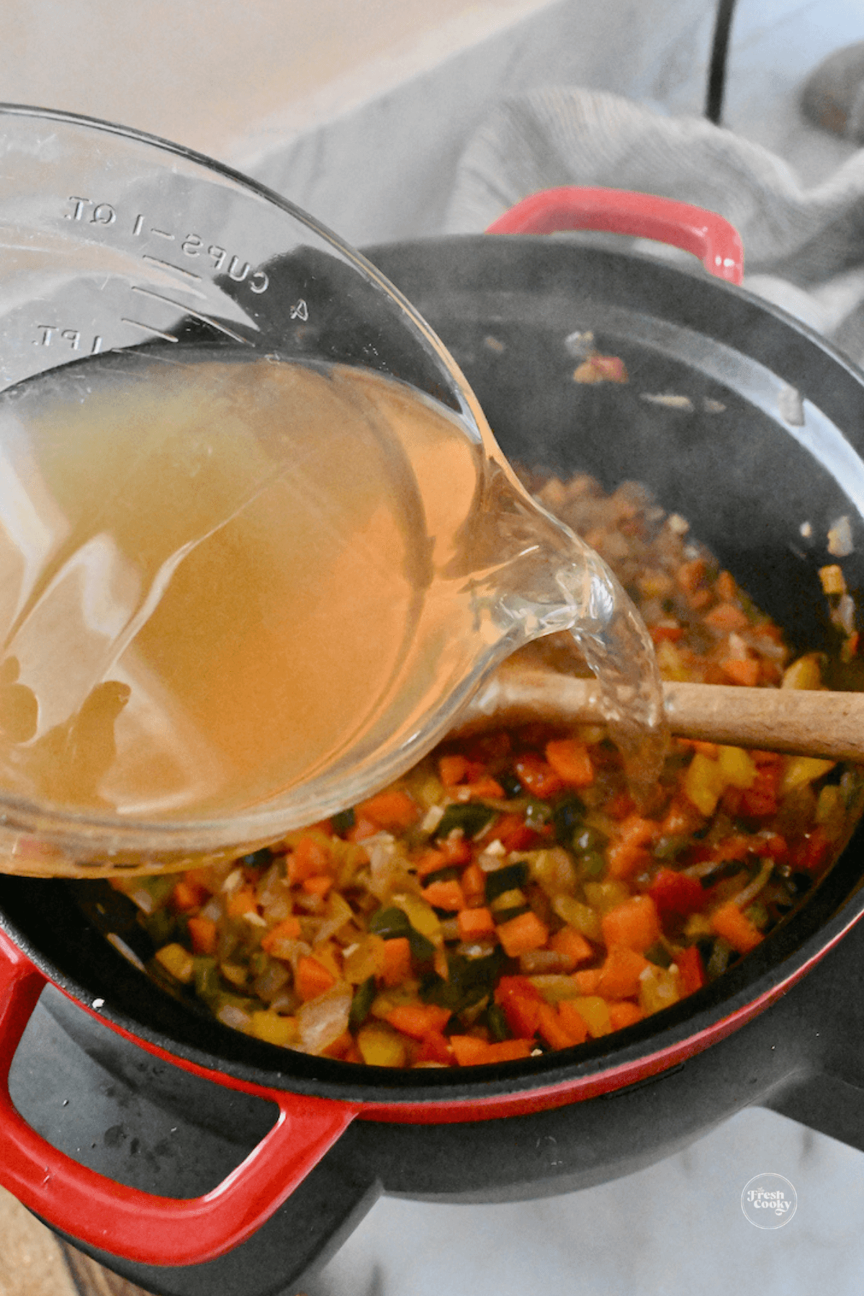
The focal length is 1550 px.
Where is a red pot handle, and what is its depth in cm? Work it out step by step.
Location: (631, 222)
Edge pixels: (517, 204), (740, 243)
Apparent size = sqrt((740 - 517)^2 + (243 - 204)^2) = 226 px
Physical size ≈ 8.5 cm
Distance from the camera = focal length * physical size / apparent size = 1550 * 8.5 / 226 = 58.3 cm
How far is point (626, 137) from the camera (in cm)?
70.1
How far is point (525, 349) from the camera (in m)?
0.594
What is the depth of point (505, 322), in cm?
58.5
